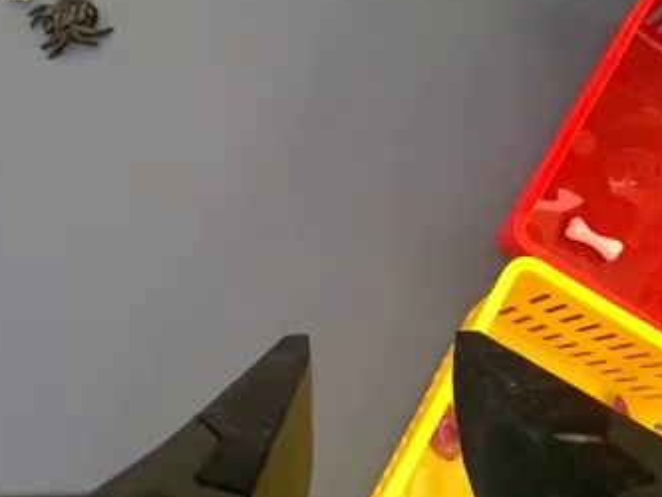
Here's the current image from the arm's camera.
The image puts point (52, 68) at a depth of 265 mm.
The image puts point (301, 205) at a depth of 271 mm.
The image puts point (507, 142) at a depth of 287 mm.
The image puts point (547, 14) at a depth of 298 mm.
The image puts point (44, 362) at a depth of 249 mm.
